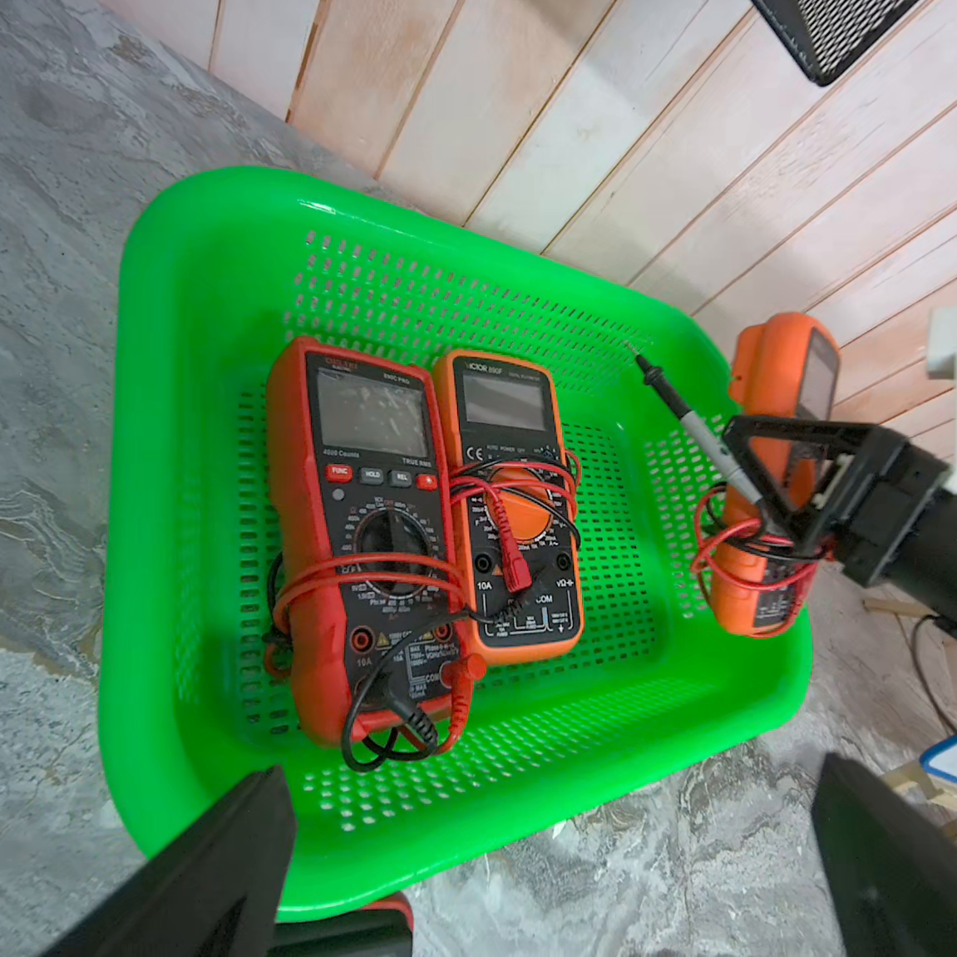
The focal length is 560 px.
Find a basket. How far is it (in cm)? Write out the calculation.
Location: (264, 255)
Opposite edges: (446, 867), (477, 236)
Size in the image = sqrt((477 - 446)**2 + (867 - 236)**2) = 632 px
True size ~ 26.9 cm
Distance from the camera = focal length * true size / size in the image = 560 * 26.9 / 632 = 23.8 cm
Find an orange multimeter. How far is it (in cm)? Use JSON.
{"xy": [786, 356], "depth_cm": 31.3}
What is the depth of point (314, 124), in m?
0.387
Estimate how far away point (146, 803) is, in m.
0.158
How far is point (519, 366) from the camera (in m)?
0.354
